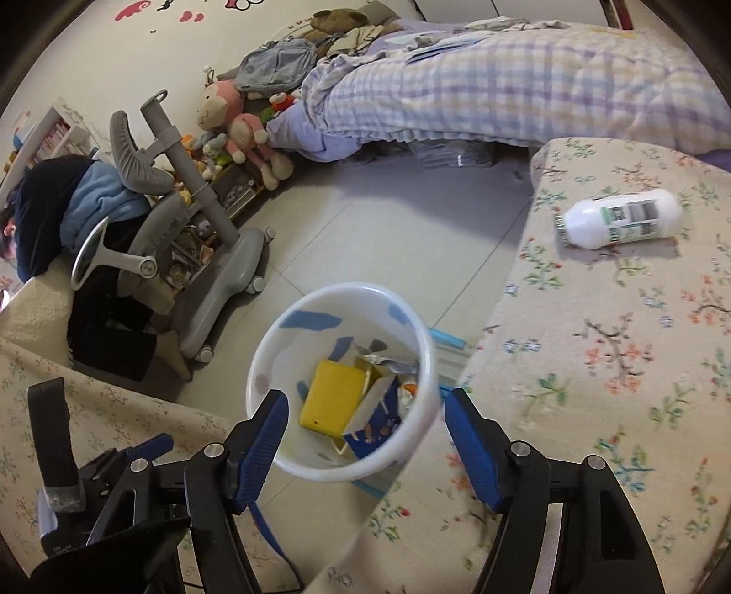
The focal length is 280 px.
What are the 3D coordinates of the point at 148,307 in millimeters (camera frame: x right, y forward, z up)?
(-976, 976, 65)

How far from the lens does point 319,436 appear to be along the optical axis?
0.319 metres

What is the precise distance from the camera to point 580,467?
62 millimetres

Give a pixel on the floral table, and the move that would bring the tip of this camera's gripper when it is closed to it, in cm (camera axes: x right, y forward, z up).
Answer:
(594, 365), offset (13.4, -0.3, 1.1)

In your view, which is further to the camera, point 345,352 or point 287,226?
point 287,226

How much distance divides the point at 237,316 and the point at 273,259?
0.841 feet

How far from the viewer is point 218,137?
1055mm

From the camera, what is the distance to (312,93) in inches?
25.57

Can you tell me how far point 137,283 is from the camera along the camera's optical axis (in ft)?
2.214

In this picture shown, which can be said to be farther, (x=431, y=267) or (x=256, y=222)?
(x=256, y=222)

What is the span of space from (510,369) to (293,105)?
1250 mm

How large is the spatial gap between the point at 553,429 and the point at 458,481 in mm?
62

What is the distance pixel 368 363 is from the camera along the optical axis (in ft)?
1.157

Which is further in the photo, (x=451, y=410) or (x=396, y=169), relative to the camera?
(x=396, y=169)

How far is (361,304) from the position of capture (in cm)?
29.0

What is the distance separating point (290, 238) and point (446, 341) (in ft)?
2.781

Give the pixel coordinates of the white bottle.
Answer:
(618, 220)

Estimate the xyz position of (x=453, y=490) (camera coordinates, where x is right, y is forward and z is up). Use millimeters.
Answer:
(50, 138, -98)

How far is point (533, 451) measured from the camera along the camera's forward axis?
6.8 centimetres
